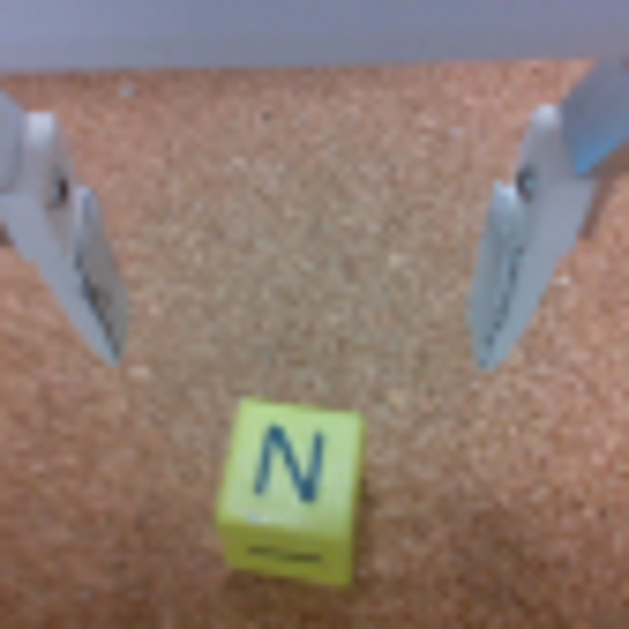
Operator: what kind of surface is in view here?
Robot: It's a brown, speckled surface that looks like cork or particle board.
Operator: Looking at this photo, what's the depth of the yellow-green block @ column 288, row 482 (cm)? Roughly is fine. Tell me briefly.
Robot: Somewhere near 20 centimetres.
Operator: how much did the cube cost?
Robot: Can't tell from the photo.
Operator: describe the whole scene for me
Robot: A yellow-green cube marked with a dark letter N sits on a brown speckled surface. Two grey gripper fingers are open on the left and right, with nothing between their tips. A plain greyish band runs across the top of the view.
